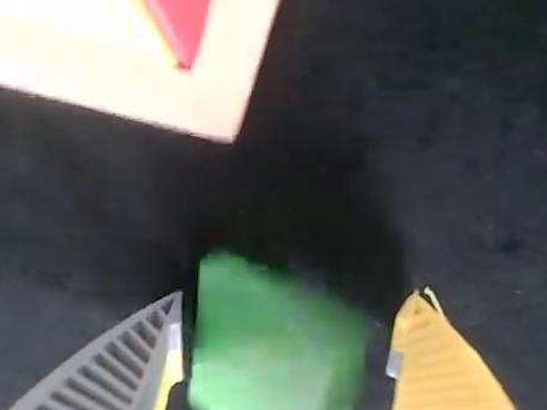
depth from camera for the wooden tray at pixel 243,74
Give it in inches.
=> It's about 4.0 inches away.
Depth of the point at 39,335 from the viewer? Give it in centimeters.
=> 11.8 centimeters from the camera.
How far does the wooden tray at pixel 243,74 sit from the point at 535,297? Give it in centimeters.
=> Just about 8.7 centimeters.
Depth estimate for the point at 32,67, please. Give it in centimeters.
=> It's roughly 9.5 centimeters from the lens.
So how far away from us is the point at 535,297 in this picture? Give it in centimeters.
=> The point at 535,297 sits about 13.5 centimeters away.
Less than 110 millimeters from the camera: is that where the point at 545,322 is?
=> nope
